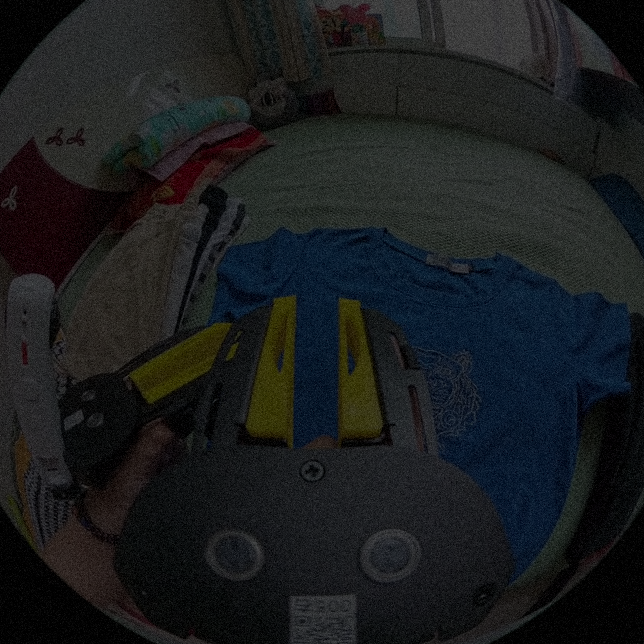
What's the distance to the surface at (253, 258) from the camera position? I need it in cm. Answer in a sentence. The surface at (253, 258) appears at a camera distance of 32.6 cm.
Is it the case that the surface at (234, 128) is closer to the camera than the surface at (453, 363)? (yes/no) No.
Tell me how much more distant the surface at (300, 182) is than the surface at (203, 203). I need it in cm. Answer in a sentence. From the viewpoint, the surface at (300, 182) is farther than the surface at (203, 203) by approximately 17.1 cm.
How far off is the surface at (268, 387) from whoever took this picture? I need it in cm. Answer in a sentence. The depth of the surface at (268, 387) is 7.3 cm.
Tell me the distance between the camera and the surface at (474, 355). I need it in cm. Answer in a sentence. Looking through the camera, the surface at (474, 355) is about 20.6 cm away.
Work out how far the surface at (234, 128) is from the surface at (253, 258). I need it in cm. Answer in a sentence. The actual distance between the surface at (234, 128) and the surface at (253, 258) is close to 74.2 cm.
